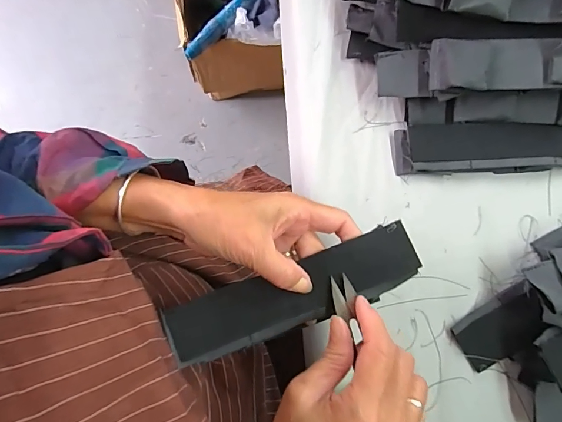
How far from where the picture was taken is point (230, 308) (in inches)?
10.55

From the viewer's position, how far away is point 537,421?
0.30 metres

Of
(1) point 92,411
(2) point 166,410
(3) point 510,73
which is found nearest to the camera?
(1) point 92,411

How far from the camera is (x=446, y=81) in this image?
0.33 m

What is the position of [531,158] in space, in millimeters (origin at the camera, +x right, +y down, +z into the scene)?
(241, -51, 347)

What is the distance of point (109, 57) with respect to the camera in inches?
47.57

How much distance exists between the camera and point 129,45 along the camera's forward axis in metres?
1.22

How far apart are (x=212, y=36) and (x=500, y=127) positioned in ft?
2.49

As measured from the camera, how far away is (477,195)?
1.167ft

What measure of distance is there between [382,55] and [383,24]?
0.03 m

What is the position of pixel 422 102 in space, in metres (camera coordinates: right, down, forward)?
(0.142, -0.108, 0.363)

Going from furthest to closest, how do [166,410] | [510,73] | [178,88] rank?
[178,88]
[510,73]
[166,410]

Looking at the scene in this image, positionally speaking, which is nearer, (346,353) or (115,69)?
(346,353)

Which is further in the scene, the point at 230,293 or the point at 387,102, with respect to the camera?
the point at 387,102

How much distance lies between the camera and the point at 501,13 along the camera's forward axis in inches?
12.14

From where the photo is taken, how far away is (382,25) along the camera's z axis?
362 mm

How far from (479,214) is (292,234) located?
0.20 m

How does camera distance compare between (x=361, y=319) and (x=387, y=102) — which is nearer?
(x=361, y=319)

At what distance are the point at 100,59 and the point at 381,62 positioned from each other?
113.9 centimetres

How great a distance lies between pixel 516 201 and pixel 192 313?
0.32 m

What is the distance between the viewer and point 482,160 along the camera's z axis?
34.8 cm

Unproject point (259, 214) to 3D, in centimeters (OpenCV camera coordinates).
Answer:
(-1.4, 0.2, 24.9)

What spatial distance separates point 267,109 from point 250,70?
18.2 centimetres
